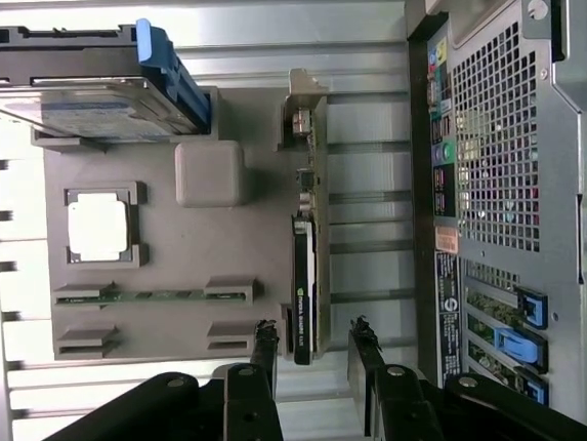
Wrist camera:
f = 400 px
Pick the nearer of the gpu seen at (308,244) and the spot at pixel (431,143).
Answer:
The gpu seen at (308,244).
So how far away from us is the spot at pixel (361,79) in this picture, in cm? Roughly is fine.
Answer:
32 cm.
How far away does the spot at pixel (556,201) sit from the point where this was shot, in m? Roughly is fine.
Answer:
0.17 m.
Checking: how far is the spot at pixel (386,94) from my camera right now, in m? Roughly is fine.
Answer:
0.32 m.
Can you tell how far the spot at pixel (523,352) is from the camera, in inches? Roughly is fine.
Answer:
8 in.
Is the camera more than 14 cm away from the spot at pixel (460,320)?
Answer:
Yes.
